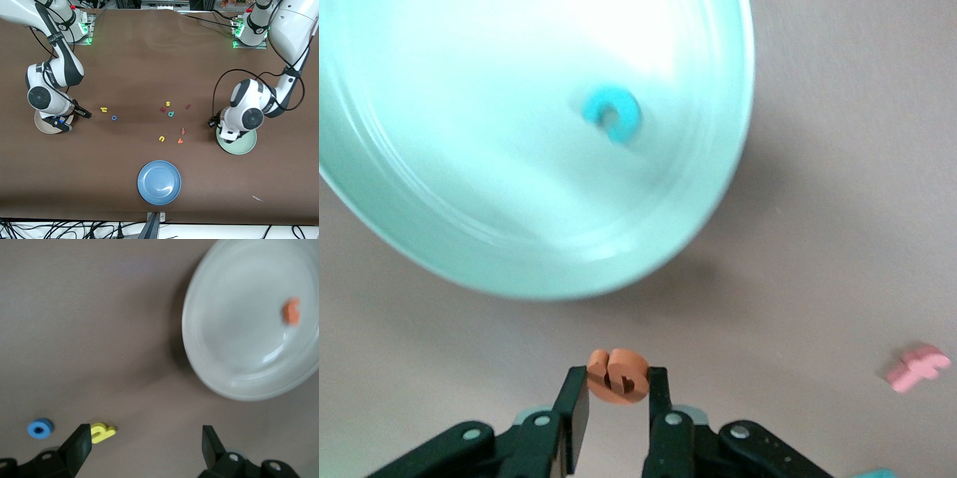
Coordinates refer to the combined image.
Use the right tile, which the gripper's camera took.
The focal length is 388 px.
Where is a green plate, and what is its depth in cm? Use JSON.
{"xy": [470, 250], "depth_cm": 19.8}
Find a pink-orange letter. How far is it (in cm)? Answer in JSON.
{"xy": [917, 367], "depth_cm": 21.4}
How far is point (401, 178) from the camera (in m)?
0.188
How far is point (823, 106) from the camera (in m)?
0.167
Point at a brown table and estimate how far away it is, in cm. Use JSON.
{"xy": [837, 199], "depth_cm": 18.4}
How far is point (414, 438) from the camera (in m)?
0.297
